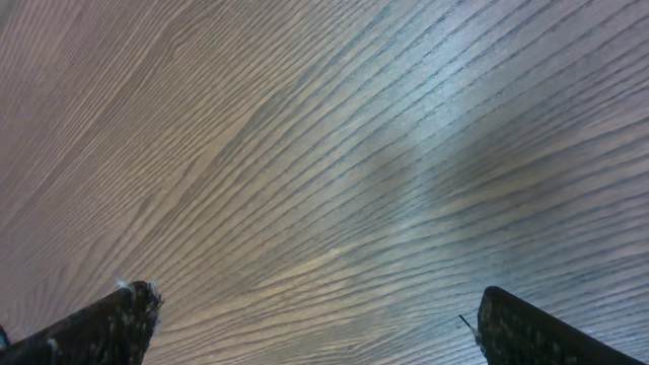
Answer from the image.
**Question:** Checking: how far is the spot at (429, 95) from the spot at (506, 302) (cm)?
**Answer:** 14.4

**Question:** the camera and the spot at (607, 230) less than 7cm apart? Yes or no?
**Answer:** no

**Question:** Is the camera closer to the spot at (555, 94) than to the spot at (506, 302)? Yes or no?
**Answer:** no

